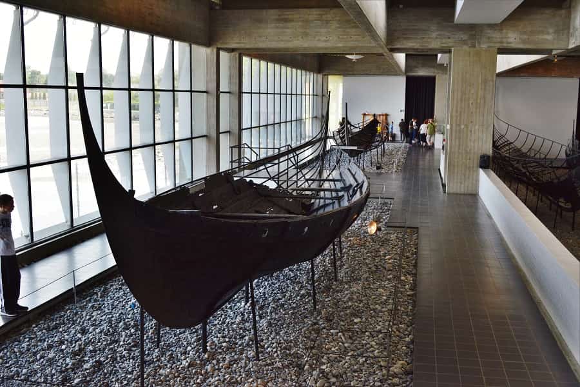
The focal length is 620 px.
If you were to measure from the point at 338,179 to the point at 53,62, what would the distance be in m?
4.90

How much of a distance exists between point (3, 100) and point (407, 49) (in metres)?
9.41

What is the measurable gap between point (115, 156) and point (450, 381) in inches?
319

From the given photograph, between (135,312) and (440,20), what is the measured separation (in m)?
10.4

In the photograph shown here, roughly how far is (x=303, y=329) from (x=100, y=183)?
8.14 feet

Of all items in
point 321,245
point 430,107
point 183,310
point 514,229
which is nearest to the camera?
point 183,310

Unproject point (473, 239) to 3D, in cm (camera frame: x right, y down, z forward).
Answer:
(288, 72, 977)

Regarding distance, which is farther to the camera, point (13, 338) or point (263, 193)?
point (263, 193)

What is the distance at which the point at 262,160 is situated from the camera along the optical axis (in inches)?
407

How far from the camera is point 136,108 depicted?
39.9 ft

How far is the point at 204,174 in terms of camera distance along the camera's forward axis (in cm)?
1558

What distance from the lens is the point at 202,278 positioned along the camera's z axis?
5.16 meters

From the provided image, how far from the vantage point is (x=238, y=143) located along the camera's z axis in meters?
16.9

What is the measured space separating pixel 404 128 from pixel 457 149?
17213mm

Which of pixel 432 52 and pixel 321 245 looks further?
pixel 432 52

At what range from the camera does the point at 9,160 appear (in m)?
8.46

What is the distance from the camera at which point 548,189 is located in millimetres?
12812

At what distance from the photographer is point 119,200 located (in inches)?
191

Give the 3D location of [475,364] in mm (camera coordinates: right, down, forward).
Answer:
(1532, 1404, 5148)

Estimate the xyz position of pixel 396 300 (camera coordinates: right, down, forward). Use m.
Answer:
(1.15, 1.16, 6.73)

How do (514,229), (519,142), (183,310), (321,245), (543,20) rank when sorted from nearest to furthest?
(183,310) → (321,245) → (514,229) → (543,20) → (519,142)

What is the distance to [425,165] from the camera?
2066 cm

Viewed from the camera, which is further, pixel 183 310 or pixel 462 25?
pixel 462 25
